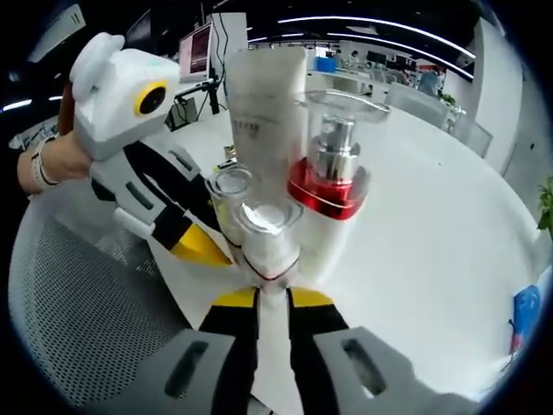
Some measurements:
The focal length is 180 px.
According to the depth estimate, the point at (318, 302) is 0.084 m from the camera.
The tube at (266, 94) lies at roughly 0.078 m from the camera.
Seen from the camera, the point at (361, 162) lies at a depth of 0.326 m.
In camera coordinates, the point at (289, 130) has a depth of 0.082 m.
